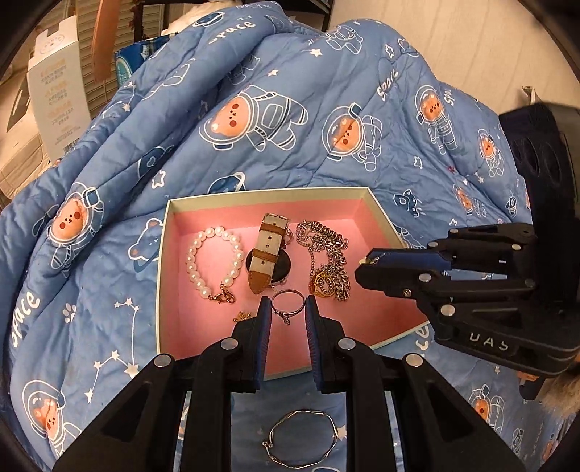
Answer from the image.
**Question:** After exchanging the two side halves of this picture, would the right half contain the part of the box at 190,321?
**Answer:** yes

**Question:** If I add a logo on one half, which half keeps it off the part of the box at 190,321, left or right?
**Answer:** right

